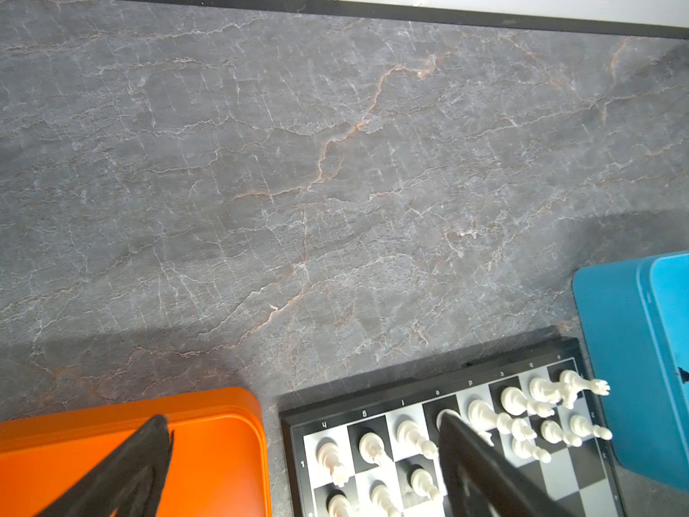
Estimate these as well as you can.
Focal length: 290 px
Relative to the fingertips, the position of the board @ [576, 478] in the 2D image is lower.
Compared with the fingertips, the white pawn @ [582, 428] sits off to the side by 23.3 cm to the right.
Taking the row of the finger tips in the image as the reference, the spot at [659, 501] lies below it.
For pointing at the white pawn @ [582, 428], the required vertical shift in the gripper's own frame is down.
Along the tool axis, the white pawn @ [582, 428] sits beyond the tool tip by 9.3 cm.
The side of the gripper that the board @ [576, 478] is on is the right.
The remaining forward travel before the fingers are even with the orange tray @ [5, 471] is 4.7 cm.
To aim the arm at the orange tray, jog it 18.6 cm to the left and 10.1 cm down.
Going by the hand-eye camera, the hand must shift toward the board down.
